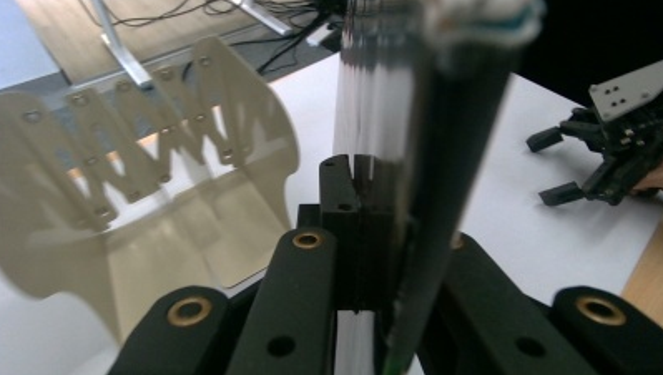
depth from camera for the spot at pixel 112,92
309 millimetres or so.

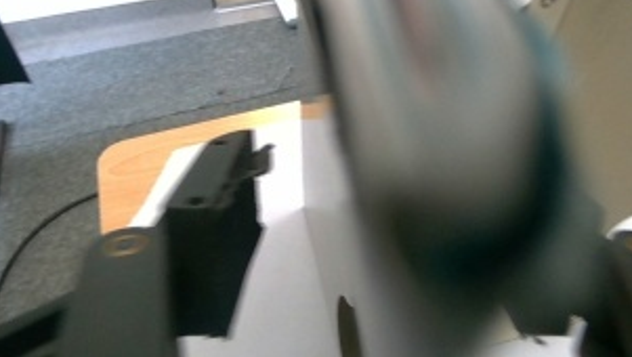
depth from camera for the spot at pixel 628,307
64 millimetres or so.

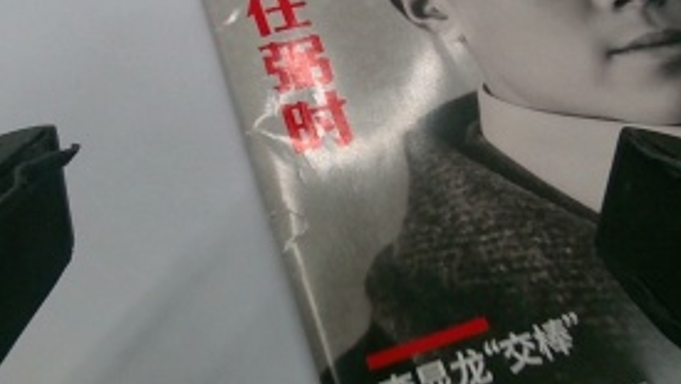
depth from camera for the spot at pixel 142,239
136 millimetres or so.

